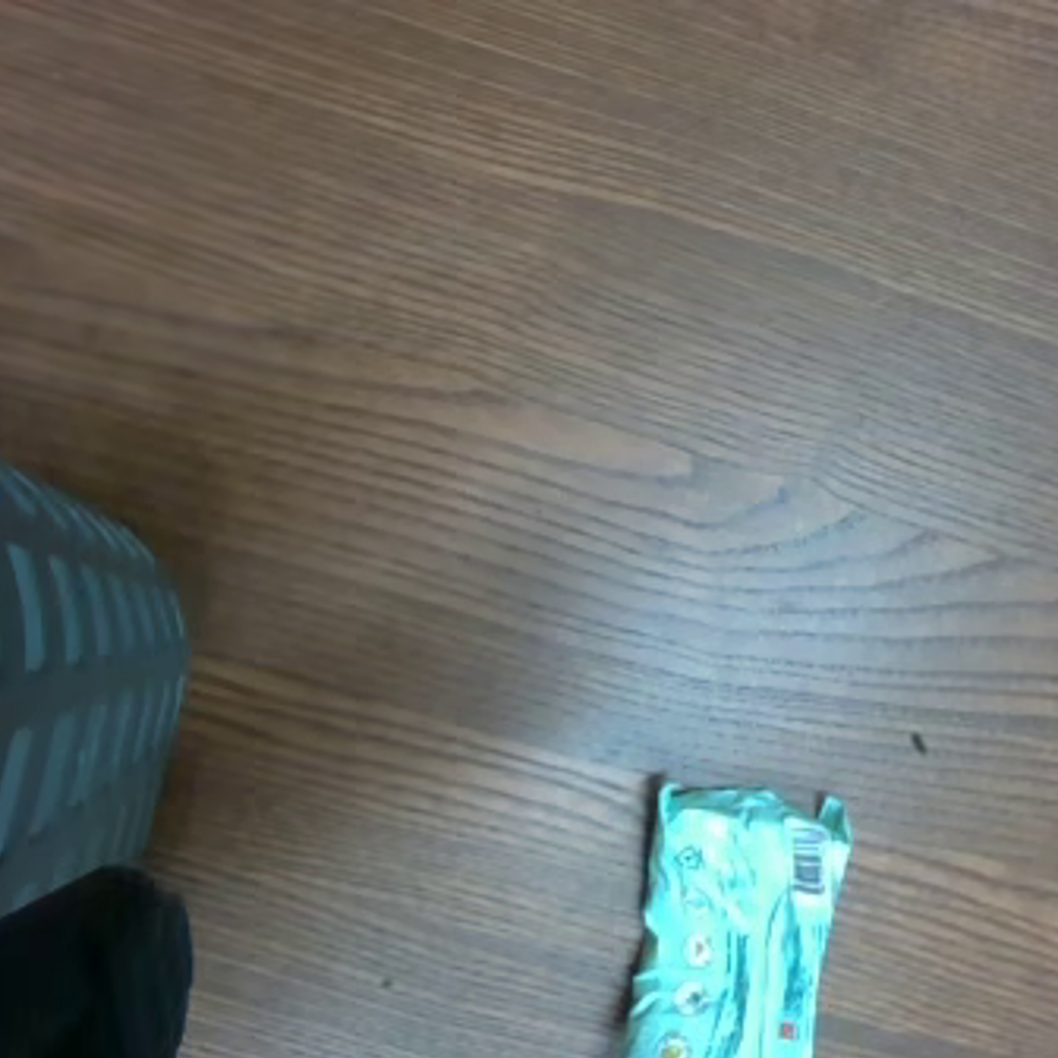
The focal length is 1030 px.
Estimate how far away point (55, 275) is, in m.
0.36
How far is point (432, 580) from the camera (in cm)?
38.0
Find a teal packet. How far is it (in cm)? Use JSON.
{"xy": [744, 854], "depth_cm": 37.1}
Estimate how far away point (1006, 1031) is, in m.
0.41
